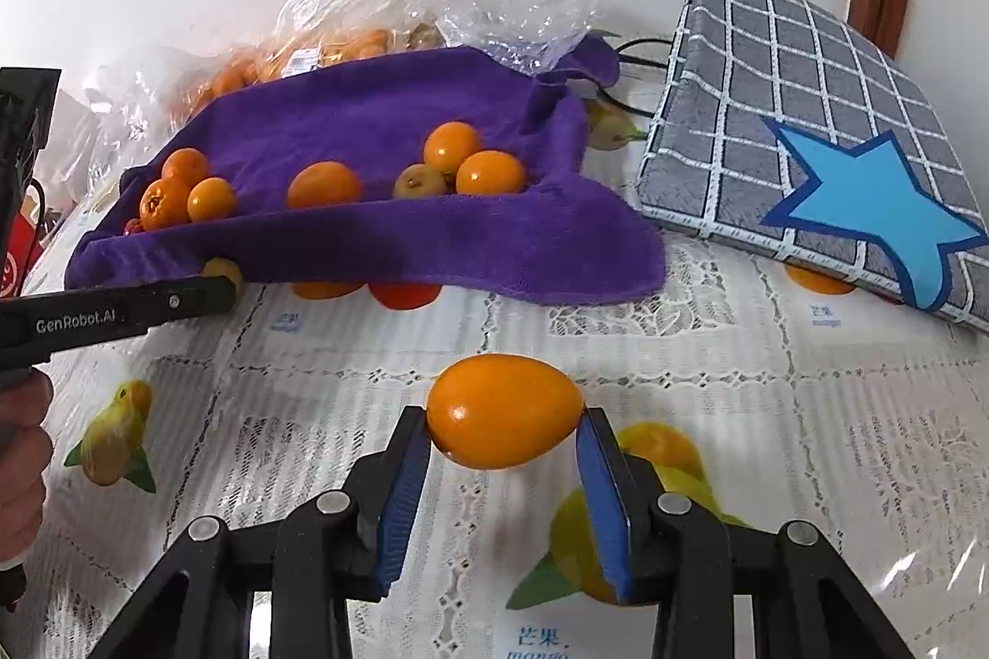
To make the blue star's bounding box enclose the smooth oval orange fruit located at 496,409 as well, do you extend it on the left or right side?
=> left
Going by the picture, should the blue star be shifted left or right to make it less off-centre?
=> left
In standard image pixel coordinates, would the check x(the smooth oval orange fruit located at 496,409) < x(the large orange located at 324,182) pass?
=> no
For an observer way out past the large orange located at 324,182 and the smooth oval orange fruit located at 496,409, facing the camera, which would be the background object, the large orange located at 324,182 or the smooth oval orange fruit located at 496,409?
=> the smooth oval orange fruit
